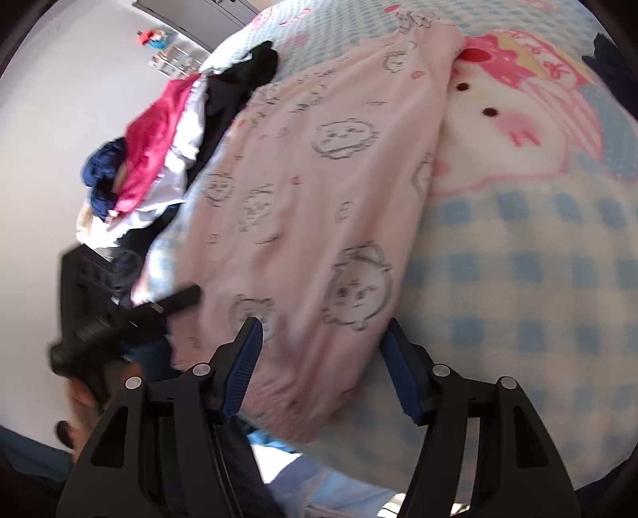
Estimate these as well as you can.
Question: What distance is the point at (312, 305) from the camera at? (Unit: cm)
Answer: 11.8 cm

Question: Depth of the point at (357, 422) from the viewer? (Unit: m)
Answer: 0.098 m

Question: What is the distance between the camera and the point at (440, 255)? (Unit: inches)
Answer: 4.1 in

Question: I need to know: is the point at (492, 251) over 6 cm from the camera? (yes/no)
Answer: yes

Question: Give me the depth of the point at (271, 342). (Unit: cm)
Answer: 12.5 cm

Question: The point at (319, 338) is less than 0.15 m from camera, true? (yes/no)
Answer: yes

